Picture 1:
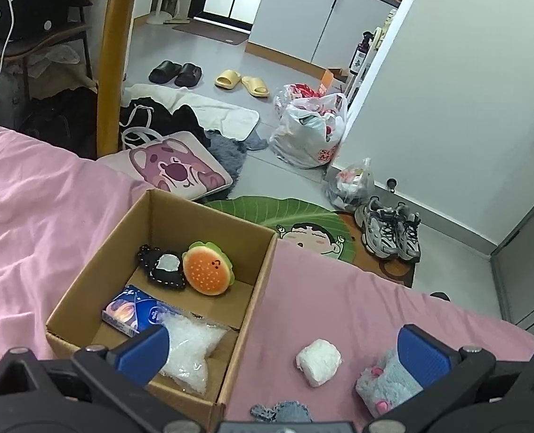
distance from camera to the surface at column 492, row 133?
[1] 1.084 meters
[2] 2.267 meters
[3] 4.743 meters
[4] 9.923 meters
[1] 1.084 meters
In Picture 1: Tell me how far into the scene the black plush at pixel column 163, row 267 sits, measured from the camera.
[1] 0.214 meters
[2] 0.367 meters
[2] 0.367 meters
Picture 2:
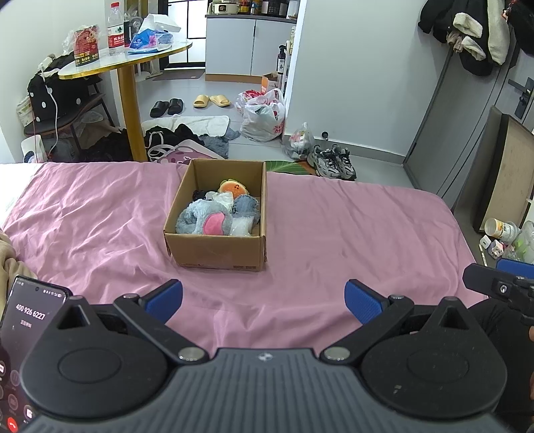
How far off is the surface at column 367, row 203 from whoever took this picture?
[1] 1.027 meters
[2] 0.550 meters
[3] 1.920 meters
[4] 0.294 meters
[2] 0.550 meters
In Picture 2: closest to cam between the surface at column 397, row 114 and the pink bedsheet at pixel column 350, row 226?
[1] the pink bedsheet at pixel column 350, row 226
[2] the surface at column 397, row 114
[1] the pink bedsheet at pixel column 350, row 226
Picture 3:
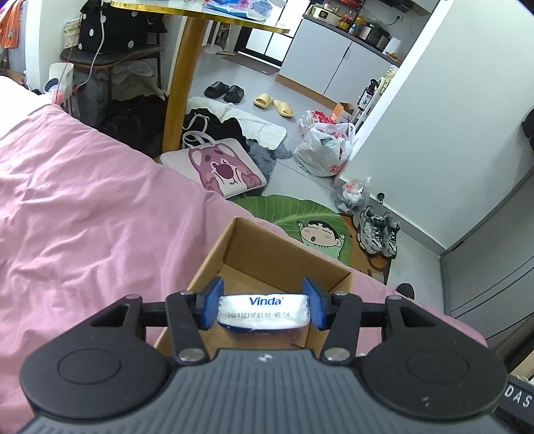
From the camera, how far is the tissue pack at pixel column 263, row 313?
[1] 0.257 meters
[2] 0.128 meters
[2] 0.128 meters
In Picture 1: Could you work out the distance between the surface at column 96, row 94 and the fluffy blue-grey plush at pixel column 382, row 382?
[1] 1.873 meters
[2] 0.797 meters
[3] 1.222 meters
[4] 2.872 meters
[3] 1.222 meters
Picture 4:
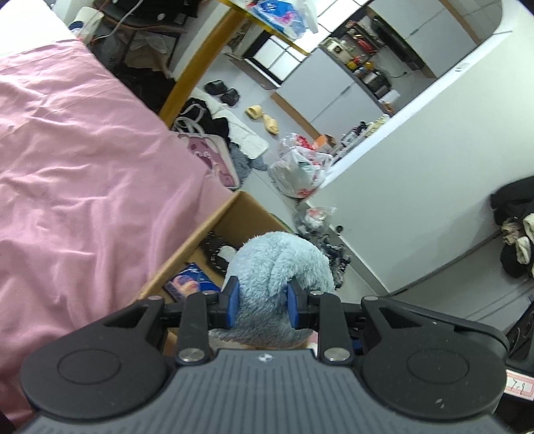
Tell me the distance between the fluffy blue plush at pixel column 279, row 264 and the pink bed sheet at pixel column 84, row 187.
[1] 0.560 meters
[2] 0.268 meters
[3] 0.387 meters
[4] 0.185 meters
[2] 0.268 meters
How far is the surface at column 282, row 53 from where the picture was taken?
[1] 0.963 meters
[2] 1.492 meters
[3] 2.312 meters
[3] 2.312 meters
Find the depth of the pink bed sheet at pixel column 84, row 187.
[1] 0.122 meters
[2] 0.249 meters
[2] 0.249 meters
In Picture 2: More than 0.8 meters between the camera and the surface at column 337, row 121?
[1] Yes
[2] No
[1] Yes
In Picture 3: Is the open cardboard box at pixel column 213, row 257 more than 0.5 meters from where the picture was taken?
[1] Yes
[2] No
[2] No
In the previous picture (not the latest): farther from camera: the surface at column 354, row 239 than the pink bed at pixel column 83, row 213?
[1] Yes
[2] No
[1] Yes
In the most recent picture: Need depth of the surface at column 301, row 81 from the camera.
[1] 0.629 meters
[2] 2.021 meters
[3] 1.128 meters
[2] 2.021 meters
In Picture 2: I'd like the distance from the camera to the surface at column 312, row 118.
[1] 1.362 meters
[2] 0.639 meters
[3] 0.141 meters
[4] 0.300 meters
[1] 1.362 meters
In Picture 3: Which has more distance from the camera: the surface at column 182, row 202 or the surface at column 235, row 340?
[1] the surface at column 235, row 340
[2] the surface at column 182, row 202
[2] the surface at column 182, row 202
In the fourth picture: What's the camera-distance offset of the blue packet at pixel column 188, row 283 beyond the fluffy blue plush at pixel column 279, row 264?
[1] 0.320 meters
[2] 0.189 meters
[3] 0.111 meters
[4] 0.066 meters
[3] 0.111 meters
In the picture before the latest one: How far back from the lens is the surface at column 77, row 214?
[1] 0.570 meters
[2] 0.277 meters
[2] 0.277 meters
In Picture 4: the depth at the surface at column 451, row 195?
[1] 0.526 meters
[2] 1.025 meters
[2] 1.025 meters
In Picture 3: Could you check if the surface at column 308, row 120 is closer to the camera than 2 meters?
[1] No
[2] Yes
[2] Yes
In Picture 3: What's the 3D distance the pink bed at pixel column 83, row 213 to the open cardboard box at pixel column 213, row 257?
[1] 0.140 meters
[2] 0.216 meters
[2] 0.216 meters
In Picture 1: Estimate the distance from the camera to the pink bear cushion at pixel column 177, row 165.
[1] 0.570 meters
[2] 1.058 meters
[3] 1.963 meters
[2] 1.058 meters
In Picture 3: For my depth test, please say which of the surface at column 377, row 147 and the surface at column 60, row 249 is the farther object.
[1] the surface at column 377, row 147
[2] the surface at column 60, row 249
[1] the surface at column 377, row 147
